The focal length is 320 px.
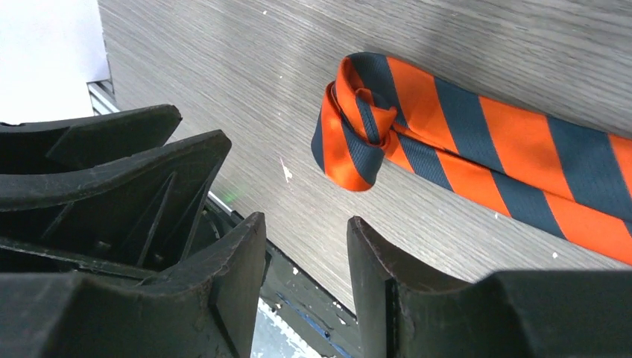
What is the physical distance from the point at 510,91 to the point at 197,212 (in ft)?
0.56

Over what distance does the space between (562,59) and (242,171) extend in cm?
26.7

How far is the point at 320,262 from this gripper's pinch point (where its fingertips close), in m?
0.17

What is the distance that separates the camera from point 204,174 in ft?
0.57

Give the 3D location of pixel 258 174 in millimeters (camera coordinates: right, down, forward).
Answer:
(-52, -9, 314)

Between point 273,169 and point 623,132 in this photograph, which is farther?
point 273,169

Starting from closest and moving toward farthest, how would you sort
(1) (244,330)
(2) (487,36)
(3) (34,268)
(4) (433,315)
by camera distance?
(4) (433,315) < (1) (244,330) < (3) (34,268) < (2) (487,36)

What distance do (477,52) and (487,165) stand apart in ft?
0.19

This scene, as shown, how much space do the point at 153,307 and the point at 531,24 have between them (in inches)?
6.93

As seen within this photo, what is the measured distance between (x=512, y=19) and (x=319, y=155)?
118 mm

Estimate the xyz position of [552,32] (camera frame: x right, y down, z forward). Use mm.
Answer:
(104, -65, 137)

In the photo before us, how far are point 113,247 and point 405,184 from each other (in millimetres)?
170

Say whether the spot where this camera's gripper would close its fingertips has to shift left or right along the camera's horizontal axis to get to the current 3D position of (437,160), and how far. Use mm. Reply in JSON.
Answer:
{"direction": "right", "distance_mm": 76}

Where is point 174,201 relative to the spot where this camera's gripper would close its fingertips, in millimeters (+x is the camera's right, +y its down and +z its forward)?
(-67, -9, 14)

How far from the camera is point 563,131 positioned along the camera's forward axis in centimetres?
14.2

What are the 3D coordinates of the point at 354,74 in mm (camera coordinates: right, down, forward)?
(24, -62, 186)

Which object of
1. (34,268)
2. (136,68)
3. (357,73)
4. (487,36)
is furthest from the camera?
(136,68)

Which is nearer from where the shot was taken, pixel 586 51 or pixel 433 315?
pixel 433 315

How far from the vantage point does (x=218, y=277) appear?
77 millimetres

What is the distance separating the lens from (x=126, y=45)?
37.6cm

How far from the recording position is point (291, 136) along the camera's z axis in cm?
26.5

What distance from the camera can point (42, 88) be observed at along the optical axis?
458mm

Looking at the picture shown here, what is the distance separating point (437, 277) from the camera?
0.08m

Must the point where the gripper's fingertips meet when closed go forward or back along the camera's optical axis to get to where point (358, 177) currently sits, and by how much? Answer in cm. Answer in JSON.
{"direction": "forward", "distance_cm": 3.8}

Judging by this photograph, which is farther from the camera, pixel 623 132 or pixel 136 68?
pixel 136 68

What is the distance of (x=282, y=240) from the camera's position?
0.34 m

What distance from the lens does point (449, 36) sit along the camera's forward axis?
0.534 ft
